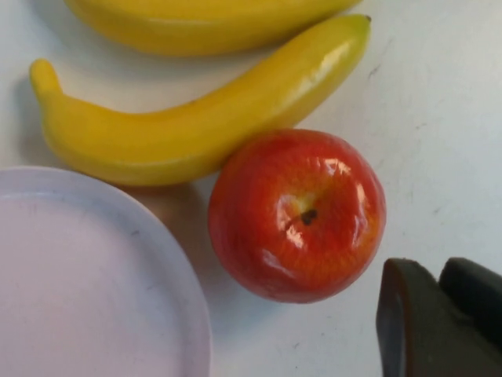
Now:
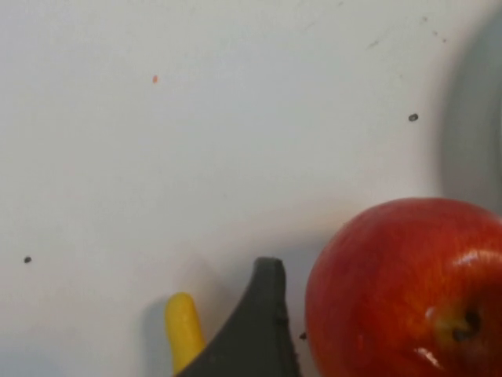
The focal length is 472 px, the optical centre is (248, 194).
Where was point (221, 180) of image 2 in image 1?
out of view
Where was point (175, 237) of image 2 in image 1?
out of view
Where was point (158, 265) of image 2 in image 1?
out of view
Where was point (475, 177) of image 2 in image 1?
out of view
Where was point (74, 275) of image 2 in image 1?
out of view
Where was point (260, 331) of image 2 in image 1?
on the gripper
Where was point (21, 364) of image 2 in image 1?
out of view
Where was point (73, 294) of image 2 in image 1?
out of view
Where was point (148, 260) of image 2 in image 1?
out of view
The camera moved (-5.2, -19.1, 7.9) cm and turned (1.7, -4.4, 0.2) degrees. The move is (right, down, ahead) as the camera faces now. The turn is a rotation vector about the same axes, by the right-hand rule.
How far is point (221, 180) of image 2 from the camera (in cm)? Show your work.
Match in image 1: out of view, so can't triangulate
Estimated depth ≈ 21.5 cm
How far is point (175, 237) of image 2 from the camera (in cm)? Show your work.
Match in image 1: out of view, so can't triangulate
Estimated depth ≈ 21.2 cm
